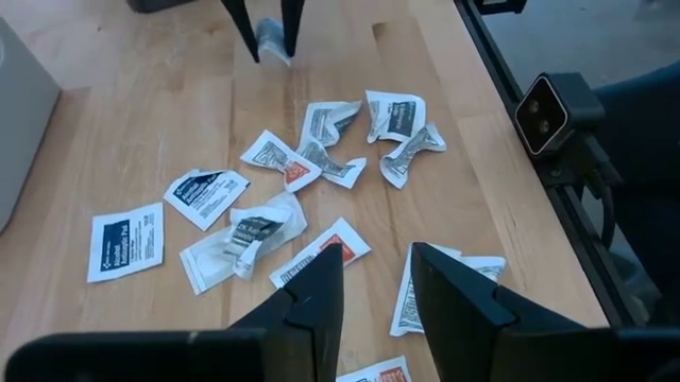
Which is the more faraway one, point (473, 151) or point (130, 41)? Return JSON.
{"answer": "point (130, 41)"}
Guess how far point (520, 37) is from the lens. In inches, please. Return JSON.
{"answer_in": 61.8}
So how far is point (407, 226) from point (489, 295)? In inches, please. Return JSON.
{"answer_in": 6.5}
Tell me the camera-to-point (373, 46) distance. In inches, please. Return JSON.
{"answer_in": 13.1}
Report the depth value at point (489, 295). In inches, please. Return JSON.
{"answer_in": 2.7}
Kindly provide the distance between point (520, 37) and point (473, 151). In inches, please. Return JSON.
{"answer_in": 64.7}
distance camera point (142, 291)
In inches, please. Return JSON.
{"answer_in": 8.9}
